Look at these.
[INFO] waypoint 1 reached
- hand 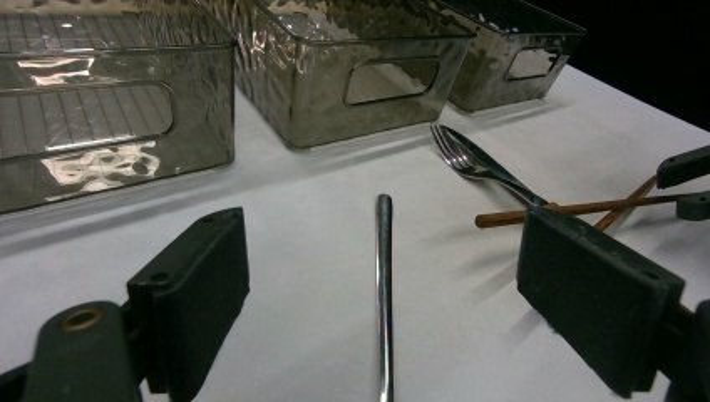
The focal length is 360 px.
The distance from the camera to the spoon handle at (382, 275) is 190 mm.
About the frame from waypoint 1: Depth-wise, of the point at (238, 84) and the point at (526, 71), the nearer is the point at (238, 84).
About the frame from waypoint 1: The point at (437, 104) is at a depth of 306 mm.
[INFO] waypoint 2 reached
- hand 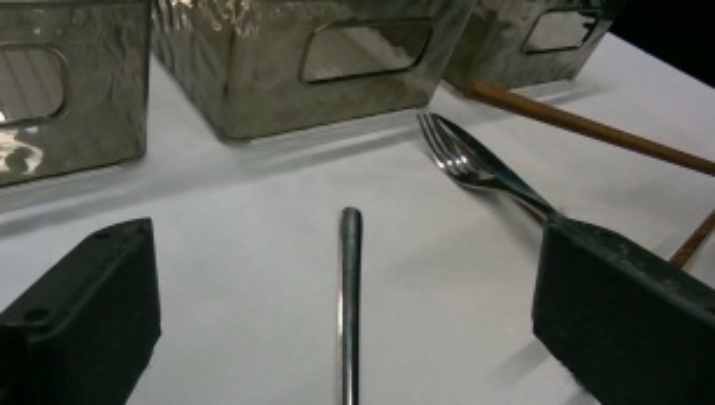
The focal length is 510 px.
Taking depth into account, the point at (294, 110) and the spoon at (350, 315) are 113 mm apart.
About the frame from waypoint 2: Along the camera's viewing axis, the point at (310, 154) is 262 mm out.
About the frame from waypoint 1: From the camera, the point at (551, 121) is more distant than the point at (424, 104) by 85 mm.
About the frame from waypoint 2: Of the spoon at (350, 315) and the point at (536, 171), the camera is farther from the point at (536, 171).
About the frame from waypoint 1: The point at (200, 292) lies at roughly 71 mm from the camera.
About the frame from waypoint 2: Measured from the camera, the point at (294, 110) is 255 mm away.
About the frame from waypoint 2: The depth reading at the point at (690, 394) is 71 mm.
